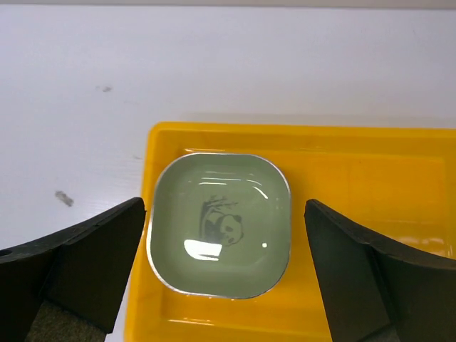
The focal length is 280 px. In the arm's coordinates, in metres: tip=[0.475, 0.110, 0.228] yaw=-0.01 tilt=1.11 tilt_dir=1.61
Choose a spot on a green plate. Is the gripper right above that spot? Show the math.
Green plate: at (219, 224)
Where the gripper would land: (246, 222)
Error right in the image ≈ -0.031 m
Error up in the image ≈ -0.002 m
Image right, in the arm's axes = (cos(yaw), sin(yaw)) = (cos(-0.01), sin(-0.01)) = (1.000, -0.010)
Image up, in the arm's axes = (-sin(yaw), cos(yaw)) = (0.010, 1.000)
Move = error right × image right + error up × image up = -0.031 × (1.000, -0.010) + (-0.002) × (0.010, 1.000) = (-0.031, -0.002) m
Target = tip + move = (0.475, 0.110) + (-0.031, -0.002) = (0.444, 0.108) m
Distance to move = √((-0.031)² + (-0.002)²) = 0.031 m
Lined up (within 0.02 m)? 0.031 ≥ 0.02, so no
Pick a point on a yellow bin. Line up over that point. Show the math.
Yellow bin: at (356, 185)
Where the gripper would land: (246, 222)
Error right in the image ≈ 0.136 m
Error up in the image ≈ 0.045 m
Image right, in the arm's axes = (cos(yaw), sin(yaw)) = (cos(-0.01), sin(-0.01)) = (1.000, -0.010)
Image up, in the arm's axes = (-sin(yaw), cos(yaw)) = (0.010, 1.000)
Move = error right × image right + error up × image up = 0.136 × (1.000, -0.010) + 0.045 × (0.010, 1.000) = (0.136, 0.044) m
Target = tip + move = (0.475, 0.110) + (0.136, 0.044) = (0.611, 0.154) m
Distance to move = √(0.136² + 0.044²) = 0.143 m
Lined up before the move (within 0.02 m)? 0.143 ≥ 0.02, so no
